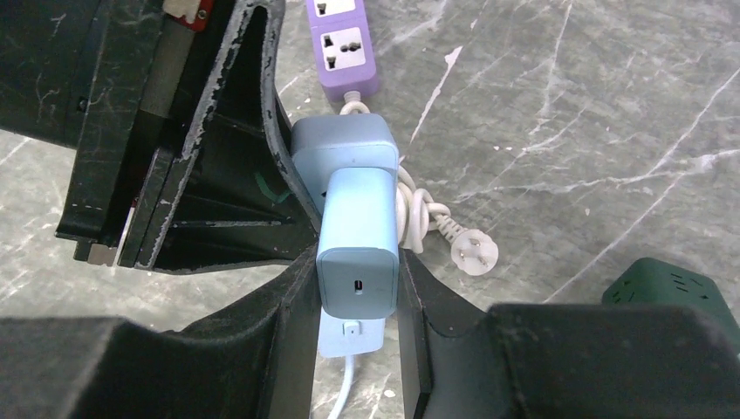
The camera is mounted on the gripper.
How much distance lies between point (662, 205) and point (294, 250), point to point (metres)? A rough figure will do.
0.32 m
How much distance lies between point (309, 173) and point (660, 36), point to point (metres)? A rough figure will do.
0.36 m
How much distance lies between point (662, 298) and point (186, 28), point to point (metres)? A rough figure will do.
0.30 m
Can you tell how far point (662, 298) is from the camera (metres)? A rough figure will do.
0.25 m
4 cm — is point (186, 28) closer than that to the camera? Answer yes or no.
no
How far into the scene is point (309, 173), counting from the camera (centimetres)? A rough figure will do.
15 cm
